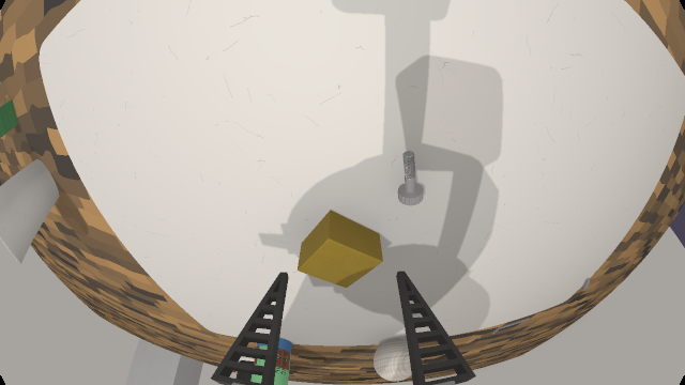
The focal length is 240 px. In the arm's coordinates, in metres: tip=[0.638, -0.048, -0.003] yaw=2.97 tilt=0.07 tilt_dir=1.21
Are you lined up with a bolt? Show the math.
Bolt: pixel (410, 191)
Spot straight below the gripper: (342, 249)
Error right in the picture: about 0.031 m
Error up in the picture: about 0.050 m
Picture right, in the arm's axes = (cos(yaw), sin(yaw)) = (cos(2.97), sin(2.97)) = (-0.985, 0.171)
Picture up, in the arm's axes = (-sin(yaw), cos(yaw)) = (-0.171, -0.985)
Move = error right * picture right + error up * picture up = 0.031 * (-0.985, 0.171) + 0.050 * (-0.171, -0.985) = (-0.039, -0.044) m
New position = tip + move = (0.638, -0.048) + (-0.039, -0.044) = (0.599, -0.092) m
Length of the move = sqrt((-0.039)^2 + (-0.044)^2) = 0.059 m
Lined up (within 0.02 m)? 0.059 >= 0.02, so no
